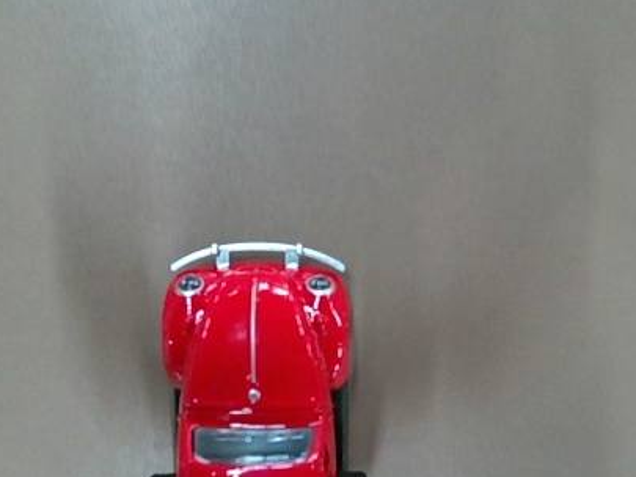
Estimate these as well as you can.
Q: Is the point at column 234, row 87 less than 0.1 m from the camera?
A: no
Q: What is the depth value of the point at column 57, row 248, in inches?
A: about 6.2 in
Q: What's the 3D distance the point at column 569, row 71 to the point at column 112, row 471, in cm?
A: about 16.1 cm
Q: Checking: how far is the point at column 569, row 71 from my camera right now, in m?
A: about 0.161 m
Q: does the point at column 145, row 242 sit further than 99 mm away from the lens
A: yes
